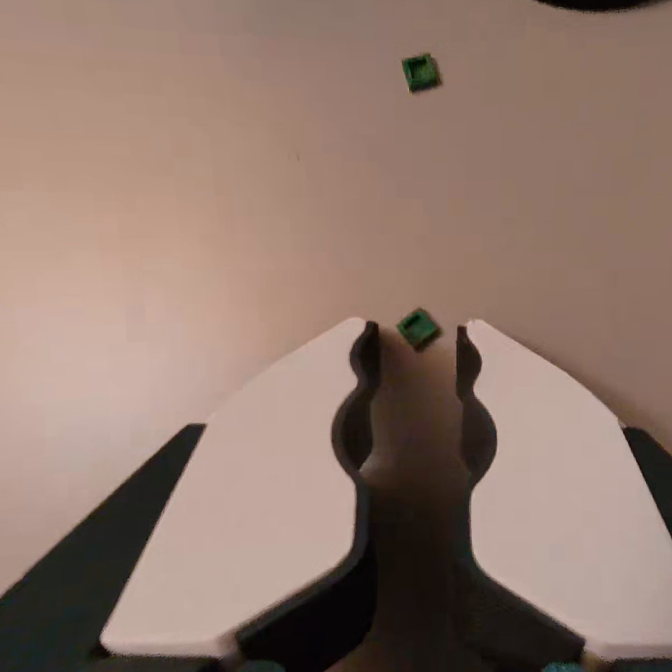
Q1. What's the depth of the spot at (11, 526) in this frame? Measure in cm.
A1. Roughly 15.8 cm.

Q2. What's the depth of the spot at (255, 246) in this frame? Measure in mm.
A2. Roughly 158 mm.

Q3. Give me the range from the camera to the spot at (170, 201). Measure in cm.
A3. Roughly 16.4 cm.

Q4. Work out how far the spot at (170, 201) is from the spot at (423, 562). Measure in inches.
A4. Roughly 4.5 in.

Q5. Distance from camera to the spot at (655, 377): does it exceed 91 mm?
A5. Yes.

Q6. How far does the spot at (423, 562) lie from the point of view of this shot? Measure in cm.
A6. Roughly 13.7 cm.

